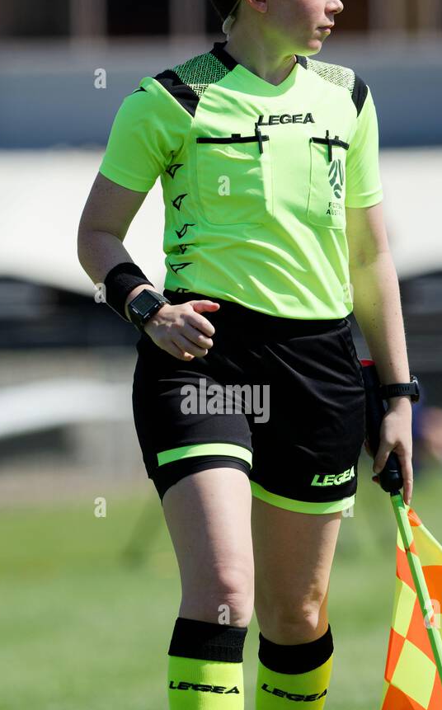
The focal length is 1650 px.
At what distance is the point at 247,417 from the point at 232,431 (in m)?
0.14

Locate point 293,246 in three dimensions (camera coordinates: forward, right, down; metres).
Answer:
(3.64, 0.16, -0.24)

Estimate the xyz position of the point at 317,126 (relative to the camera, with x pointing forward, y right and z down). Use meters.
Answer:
(3.71, 0.22, -0.51)

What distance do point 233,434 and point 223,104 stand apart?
29.1 inches

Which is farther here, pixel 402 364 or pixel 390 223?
pixel 390 223

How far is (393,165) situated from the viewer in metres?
30.4

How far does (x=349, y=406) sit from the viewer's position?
3.75m

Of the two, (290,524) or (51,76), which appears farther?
(51,76)

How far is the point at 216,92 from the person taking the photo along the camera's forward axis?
12.1 ft

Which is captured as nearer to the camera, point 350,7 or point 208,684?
point 208,684

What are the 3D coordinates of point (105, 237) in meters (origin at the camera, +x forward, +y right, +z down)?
(3.71, -0.26, -0.26)

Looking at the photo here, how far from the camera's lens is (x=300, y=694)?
388cm

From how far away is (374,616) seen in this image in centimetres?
1006

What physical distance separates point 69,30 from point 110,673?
77.8 ft

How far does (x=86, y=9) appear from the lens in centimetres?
3062

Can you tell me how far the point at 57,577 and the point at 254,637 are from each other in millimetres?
4396

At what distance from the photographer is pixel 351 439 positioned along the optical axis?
3.76 meters

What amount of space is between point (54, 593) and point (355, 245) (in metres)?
8.70

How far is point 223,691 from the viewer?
3.45 m

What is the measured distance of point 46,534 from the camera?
1679 centimetres

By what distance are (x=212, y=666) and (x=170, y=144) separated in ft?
3.71
